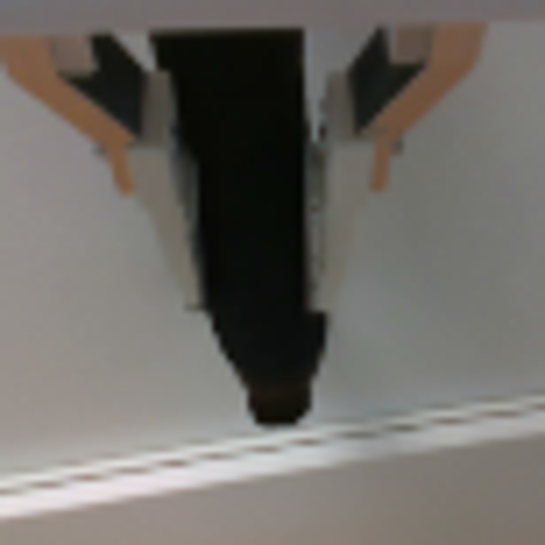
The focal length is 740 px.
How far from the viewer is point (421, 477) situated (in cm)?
33.5

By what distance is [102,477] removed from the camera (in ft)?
1.053

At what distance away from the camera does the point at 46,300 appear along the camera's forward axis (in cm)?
26.8

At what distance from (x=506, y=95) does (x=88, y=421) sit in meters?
0.205

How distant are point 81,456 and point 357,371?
0.403 ft

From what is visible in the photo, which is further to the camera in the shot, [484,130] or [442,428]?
[442,428]

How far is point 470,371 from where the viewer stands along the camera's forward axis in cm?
33.0

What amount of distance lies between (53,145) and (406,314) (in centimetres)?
15.4

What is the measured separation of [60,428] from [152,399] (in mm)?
40

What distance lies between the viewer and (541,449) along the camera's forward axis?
33.6cm

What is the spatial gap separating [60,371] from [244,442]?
0.086m

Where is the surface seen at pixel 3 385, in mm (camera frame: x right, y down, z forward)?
(-104, 44, 291)

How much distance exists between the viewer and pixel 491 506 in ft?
1.151

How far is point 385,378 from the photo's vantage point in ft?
1.063

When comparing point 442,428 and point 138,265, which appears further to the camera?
point 442,428

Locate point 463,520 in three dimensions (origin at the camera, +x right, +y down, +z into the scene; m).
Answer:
(0.090, 0.118, 0.354)

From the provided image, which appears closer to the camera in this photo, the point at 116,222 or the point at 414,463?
the point at 116,222

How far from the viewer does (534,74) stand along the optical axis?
24.7 cm

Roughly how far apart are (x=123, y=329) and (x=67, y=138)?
8.2 centimetres

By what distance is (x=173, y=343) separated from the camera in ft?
0.956

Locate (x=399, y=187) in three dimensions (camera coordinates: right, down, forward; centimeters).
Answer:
(4.6, -3.1, 26.6)
